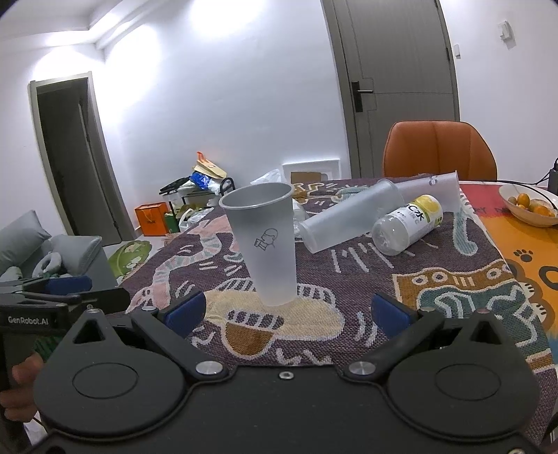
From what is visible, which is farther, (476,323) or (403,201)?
(403,201)

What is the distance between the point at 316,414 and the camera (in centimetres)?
4.2

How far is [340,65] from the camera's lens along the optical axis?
1547 mm

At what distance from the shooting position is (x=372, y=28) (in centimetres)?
134.4

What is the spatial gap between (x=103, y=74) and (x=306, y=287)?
320.6 centimetres

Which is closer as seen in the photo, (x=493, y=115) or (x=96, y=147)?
(x=493, y=115)

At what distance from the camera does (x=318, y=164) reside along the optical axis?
1.92 m

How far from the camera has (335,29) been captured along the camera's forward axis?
4.660 ft

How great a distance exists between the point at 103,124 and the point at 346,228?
293.0cm

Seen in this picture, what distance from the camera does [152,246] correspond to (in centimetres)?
235.2

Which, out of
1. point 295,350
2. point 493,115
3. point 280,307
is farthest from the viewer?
point 493,115

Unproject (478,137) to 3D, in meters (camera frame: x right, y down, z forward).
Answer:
(0.739, -0.363, 0.743)

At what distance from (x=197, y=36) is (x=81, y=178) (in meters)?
2.07

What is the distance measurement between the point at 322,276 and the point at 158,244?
2.40 m

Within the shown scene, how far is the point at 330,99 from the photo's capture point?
169.2cm

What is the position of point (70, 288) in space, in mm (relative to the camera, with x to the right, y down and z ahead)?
(-226, 60, 198)

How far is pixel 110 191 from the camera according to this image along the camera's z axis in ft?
7.85

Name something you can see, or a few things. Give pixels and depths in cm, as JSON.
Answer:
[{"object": "plastic bottle", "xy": [408, 224], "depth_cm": 35.8}]
